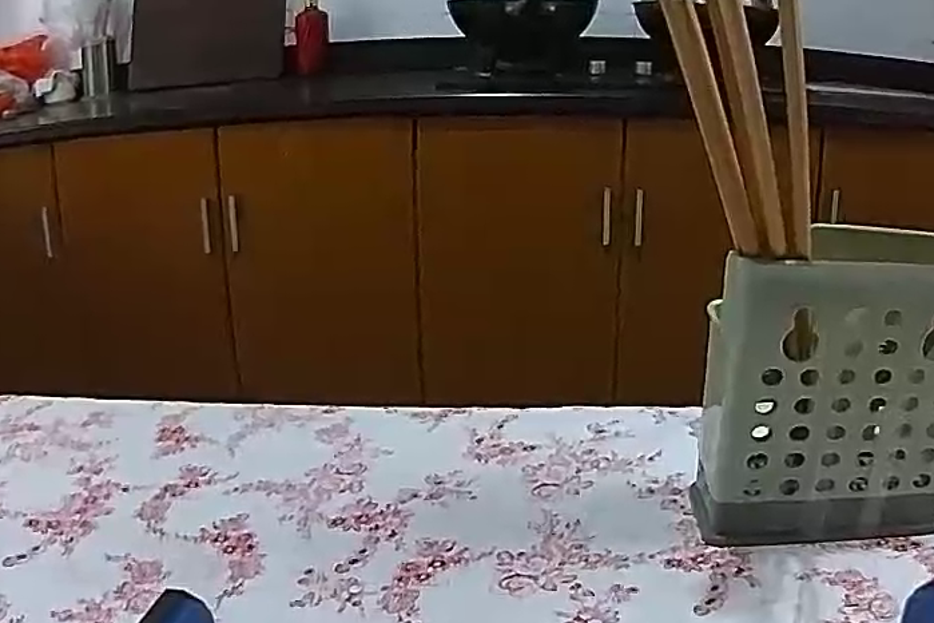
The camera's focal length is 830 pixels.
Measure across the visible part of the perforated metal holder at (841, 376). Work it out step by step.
Physical span: about 15.6 cm
Opposite edges: (830, 541), (865, 227)
Span in the image = sqrt((865 - 830)^2 + (541 - 227)^2) = 316 px
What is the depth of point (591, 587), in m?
0.356
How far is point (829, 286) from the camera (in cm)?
33.6
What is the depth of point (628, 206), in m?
1.506
